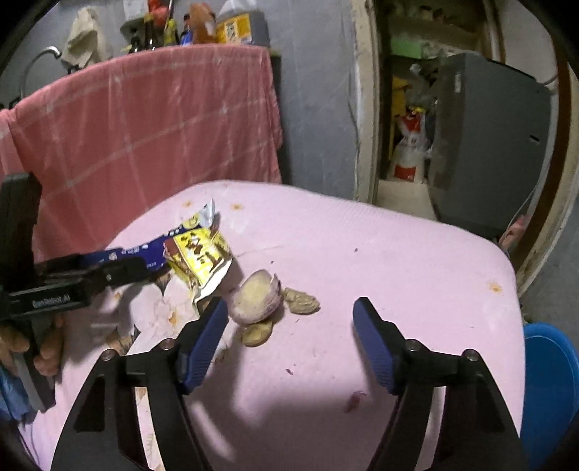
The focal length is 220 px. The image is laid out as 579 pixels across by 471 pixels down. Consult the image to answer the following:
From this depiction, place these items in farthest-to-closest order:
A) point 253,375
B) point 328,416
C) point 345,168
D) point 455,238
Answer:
1. point 345,168
2. point 455,238
3. point 253,375
4. point 328,416

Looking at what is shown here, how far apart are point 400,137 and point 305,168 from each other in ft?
3.221

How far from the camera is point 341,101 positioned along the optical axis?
0.485m

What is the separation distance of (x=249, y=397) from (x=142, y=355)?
63 millimetres

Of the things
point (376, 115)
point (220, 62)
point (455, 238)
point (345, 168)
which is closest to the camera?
point (455, 238)

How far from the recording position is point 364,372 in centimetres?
10.4

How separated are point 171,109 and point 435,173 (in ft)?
4.219

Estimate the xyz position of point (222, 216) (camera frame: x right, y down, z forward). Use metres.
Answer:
(-0.072, -0.027, 0.238)

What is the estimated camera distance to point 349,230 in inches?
8.04

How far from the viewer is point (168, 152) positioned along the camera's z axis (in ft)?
0.993

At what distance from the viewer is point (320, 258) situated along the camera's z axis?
7.10 inches

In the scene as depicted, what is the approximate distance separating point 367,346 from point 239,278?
11.5 cm

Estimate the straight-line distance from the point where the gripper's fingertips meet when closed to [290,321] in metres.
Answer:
0.018

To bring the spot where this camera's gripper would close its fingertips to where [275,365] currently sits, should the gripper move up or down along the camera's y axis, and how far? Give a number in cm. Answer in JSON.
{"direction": "down", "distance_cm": 3.5}

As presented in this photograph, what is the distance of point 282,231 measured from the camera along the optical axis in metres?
0.214

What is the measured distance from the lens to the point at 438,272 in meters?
0.150

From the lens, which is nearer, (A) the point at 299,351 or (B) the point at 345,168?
(A) the point at 299,351

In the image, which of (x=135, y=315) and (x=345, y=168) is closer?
(x=135, y=315)

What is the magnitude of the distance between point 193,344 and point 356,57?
62.1 cm

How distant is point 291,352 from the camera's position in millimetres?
121

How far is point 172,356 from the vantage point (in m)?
0.067

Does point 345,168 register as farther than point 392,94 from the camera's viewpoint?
No

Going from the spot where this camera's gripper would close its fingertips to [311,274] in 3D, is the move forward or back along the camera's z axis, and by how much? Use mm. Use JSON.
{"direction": "forward", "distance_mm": 39}

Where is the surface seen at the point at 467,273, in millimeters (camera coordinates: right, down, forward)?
(153, 27, 142)

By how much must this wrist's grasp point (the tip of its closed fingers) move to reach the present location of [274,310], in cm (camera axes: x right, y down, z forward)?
(-0.9, 0.7, 0.7)

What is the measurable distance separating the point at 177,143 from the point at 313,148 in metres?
0.408

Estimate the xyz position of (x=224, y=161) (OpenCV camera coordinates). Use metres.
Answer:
(-0.127, -0.162, 0.418)
